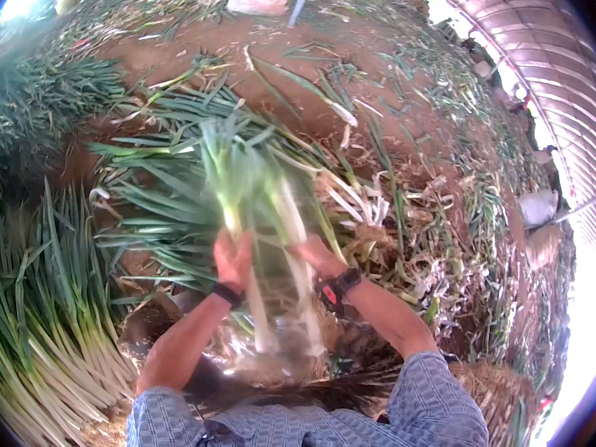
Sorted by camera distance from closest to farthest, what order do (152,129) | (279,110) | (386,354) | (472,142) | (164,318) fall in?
1. (164,318)
2. (386,354)
3. (152,129)
4. (279,110)
5. (472,142)

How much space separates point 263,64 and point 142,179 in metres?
0.923

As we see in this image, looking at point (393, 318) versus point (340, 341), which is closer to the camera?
point (393, 318)

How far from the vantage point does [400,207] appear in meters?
1.014

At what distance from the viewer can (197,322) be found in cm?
31.4

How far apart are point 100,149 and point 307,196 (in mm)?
948

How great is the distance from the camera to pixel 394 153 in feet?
3.796

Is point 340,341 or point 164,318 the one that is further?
point 340,341

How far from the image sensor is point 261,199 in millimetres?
601

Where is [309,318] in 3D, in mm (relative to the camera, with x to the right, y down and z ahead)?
(25, 183, 413)

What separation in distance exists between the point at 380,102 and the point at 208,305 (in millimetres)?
1485

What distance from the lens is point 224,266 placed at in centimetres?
38.5

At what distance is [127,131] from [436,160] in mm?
1783

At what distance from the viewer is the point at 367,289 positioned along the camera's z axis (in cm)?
40.9

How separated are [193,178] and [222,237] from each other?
482 millimetres

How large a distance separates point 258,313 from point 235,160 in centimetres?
34.6

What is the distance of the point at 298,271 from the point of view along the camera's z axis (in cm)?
47.6

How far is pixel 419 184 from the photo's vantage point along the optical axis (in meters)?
1.144

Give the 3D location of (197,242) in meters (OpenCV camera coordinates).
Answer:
(-0.345, 0.066, 0.732)

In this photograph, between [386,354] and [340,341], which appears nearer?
[386,354]

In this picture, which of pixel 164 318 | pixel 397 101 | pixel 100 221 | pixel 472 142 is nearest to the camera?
pixel 164 318

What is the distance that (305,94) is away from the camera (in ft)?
3.602

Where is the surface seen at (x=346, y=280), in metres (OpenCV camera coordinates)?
(0.095, 0.112, 0.432)
